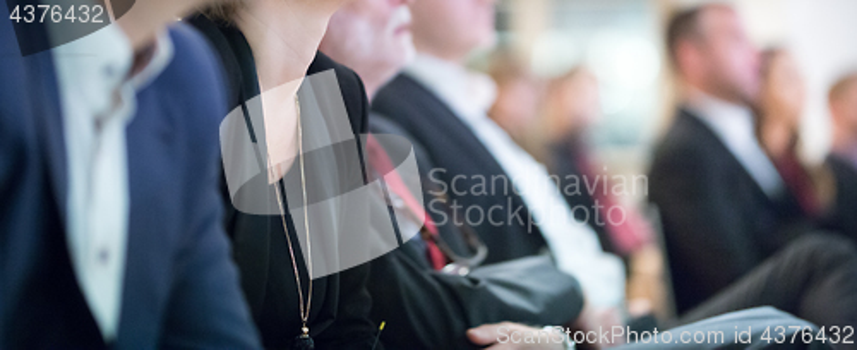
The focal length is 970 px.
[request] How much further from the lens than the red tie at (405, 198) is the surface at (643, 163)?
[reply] 0.34 m.
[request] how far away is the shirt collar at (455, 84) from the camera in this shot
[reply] 2.20 m.
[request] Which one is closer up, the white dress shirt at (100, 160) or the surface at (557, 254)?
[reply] The white dress shirt at (100, 160).
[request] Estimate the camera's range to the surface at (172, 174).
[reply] 1.77 m.
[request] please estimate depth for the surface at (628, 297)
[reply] 2.33 m.
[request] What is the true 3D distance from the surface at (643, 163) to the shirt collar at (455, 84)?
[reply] 0.53 m.
